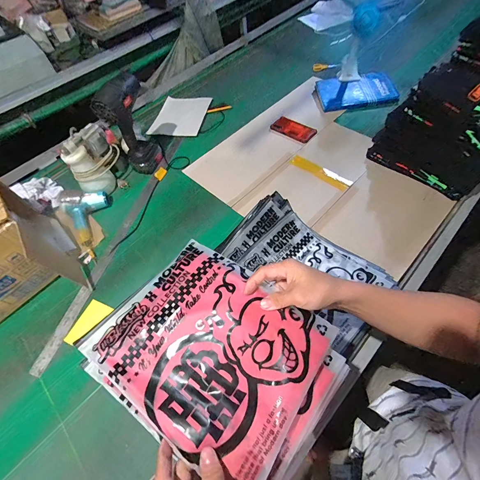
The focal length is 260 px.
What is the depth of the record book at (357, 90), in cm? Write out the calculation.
Edges: (317, 97), (395, 86)
True span ≈ 30.0 cm
Span in the image = √((395 − 317)² + (97 − 86)²) = 79 px
Distance from the camera = focal length × true span / span in the image = 260 × 30.0 / 79 = 98.7 cm
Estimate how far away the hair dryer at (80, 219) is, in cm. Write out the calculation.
Edges: (93, 192), (93, 260)
True span ≈ 20.6 cm
Span in the image = 260 − 192 = 68 px
Distance from the camera = focal length × true span / span in the image = 260 × 20.6 / 68 = 78.8 cm
